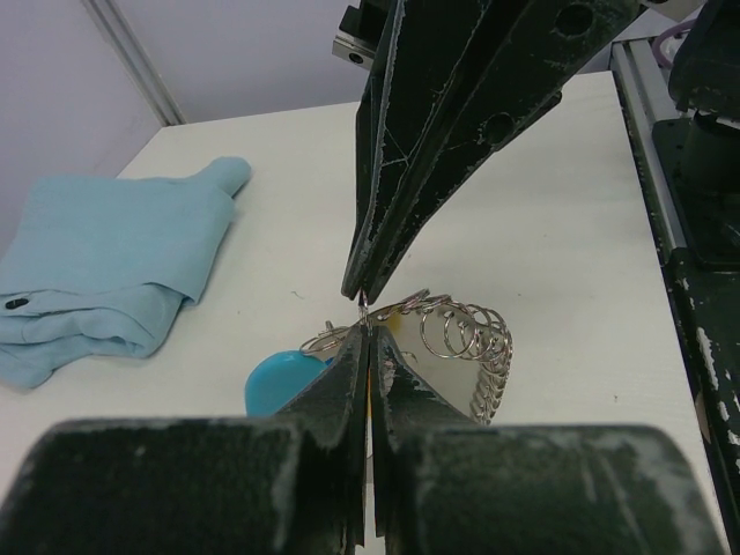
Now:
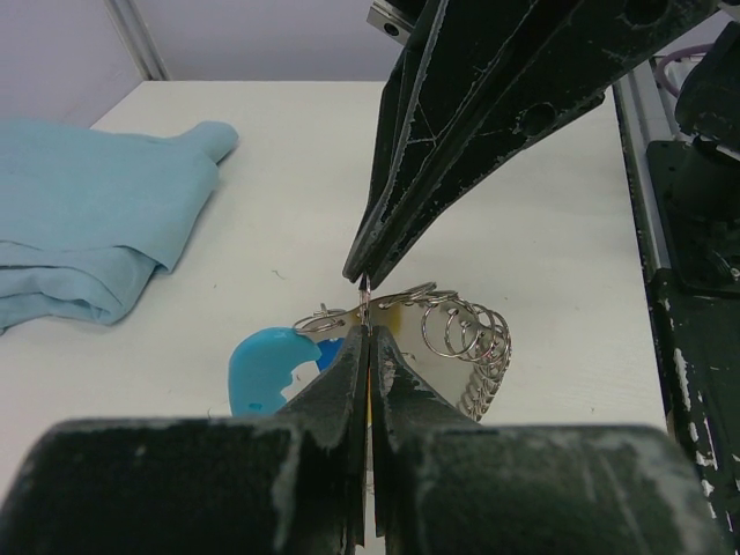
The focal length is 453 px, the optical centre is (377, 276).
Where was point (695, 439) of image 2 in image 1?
[726, 418]
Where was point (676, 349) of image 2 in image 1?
[699, 328]
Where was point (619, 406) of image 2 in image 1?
[642, 391]
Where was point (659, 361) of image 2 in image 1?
[683, 342]
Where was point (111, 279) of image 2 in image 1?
[142, 315]
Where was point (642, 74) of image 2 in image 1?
[641, 56]
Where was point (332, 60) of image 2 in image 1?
[334, 84]
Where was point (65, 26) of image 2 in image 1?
[87, 87]
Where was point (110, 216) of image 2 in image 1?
[138, 257]
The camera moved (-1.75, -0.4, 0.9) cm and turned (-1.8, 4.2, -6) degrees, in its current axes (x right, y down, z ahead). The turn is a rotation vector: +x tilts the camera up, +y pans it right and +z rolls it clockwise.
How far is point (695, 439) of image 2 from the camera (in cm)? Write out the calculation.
Match in image 1: (726, 418)
Lens distortion: small
Without the rotation = (726, 418) rotated by (1.8, -4.2, 6) degrees = (658, 428)
Disparity in x = 658 − 695 = -37 px
Pixels from centre = 658 − 377 = 281 px
Depth = (focal length × move right − pixels from centre × move ahead) / disparity = (453 × (-1.75) − 281 × 0.9) / (-37) = (-792.75 − 252.9) / (-37) = -1045.65 / (-37) = 28.3 cm
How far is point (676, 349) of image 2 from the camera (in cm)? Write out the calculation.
Match in image 1: (699, 328)
Lens distortion: small
Without the rotation = (699, 328) rotated by (1.8, -4.2, 6) degrees = (644, 342)
Disparity in x = 644 − 676 = -32 px
Pixels from centre = 644 − 377 = 267 px
Depth = (focal length × move right − pixels from centre × move ahead) / disparity = (453 × (-1.75) − 267 × 0.9) / (-32) = (-792.75 − 240.3) / (-32) = -1033.05 / (-32) = 32.3 cm
